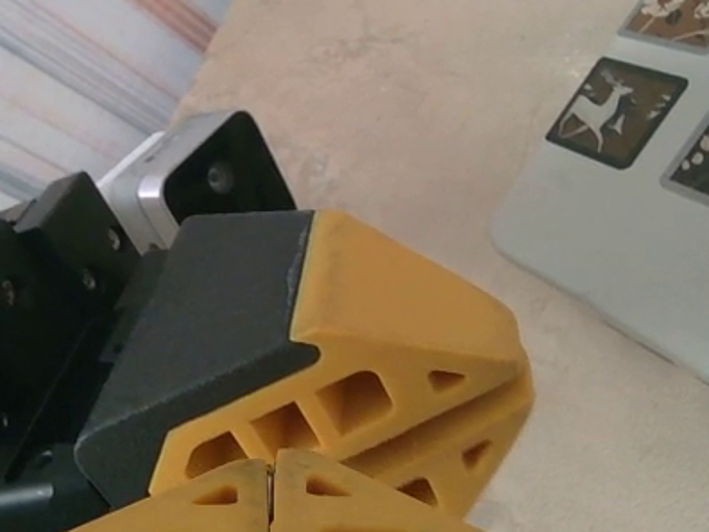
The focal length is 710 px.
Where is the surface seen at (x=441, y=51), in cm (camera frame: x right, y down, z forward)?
(5.6, -14.0, 46.4)

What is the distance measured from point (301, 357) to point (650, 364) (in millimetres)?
259

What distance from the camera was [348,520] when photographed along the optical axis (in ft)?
0.25

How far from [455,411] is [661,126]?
18.8 cm

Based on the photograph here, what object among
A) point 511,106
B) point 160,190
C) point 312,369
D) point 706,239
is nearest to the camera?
point 312,369

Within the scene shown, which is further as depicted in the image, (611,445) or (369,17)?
(369,17)

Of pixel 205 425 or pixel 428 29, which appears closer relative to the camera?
pixel 205 425

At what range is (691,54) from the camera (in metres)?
0.26

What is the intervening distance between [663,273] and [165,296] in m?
0.18

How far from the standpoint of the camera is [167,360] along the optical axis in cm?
10.6

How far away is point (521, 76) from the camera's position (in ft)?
1.37

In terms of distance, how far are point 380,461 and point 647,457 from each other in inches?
9.10

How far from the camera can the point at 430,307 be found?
0.373ft

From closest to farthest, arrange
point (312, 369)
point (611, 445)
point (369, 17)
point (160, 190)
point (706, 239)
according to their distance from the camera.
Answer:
point (312, 369) < point (160, 190) < point (706, 239) < point (611, 445) < point (369, 17)

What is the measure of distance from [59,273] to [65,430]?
3.2cm

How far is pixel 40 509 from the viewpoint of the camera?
0.348 ft

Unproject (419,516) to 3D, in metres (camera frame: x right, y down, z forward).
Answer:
(0.007, 0.027, 0.077)

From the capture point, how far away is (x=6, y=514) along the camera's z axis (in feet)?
0.35

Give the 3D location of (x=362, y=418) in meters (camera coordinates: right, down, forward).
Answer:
(0.001, 0.023, 0.108)

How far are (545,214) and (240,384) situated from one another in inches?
7.95

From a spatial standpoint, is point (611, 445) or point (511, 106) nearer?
point (611, 445)

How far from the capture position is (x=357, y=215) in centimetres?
45.5

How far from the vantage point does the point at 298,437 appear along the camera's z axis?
107 mm
